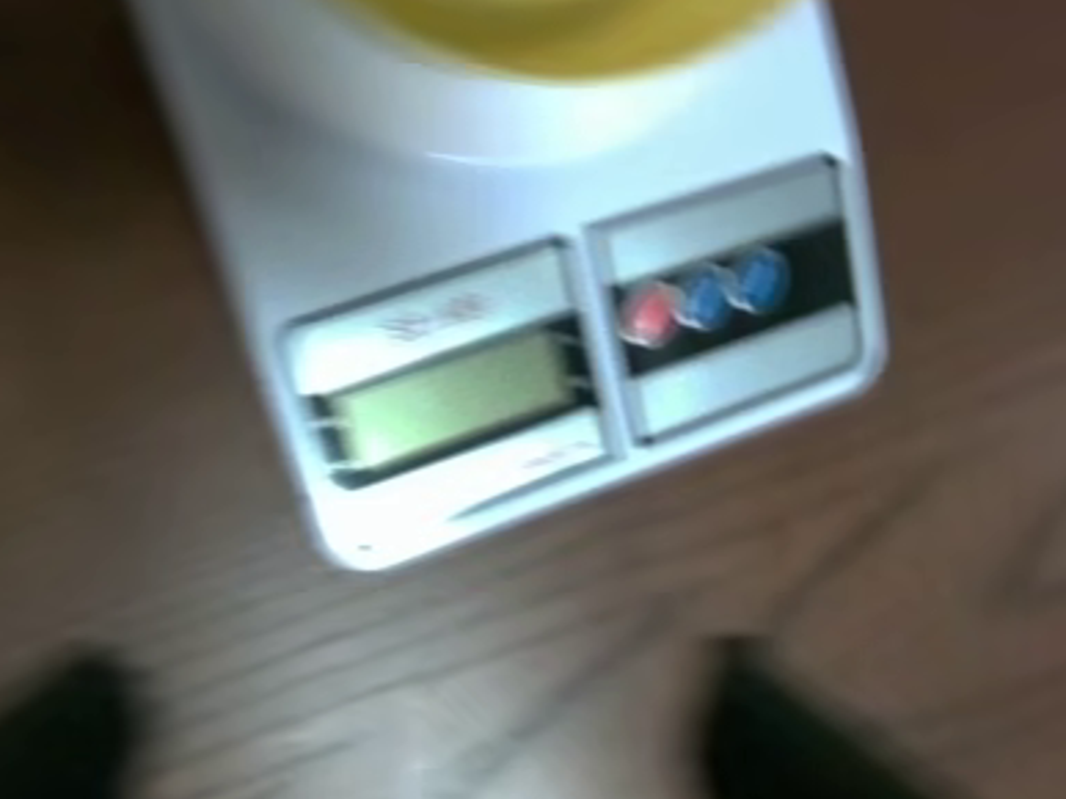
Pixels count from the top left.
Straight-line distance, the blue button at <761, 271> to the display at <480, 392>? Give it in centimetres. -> 7.6
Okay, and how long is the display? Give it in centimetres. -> 5.4
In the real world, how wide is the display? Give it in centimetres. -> 1.9
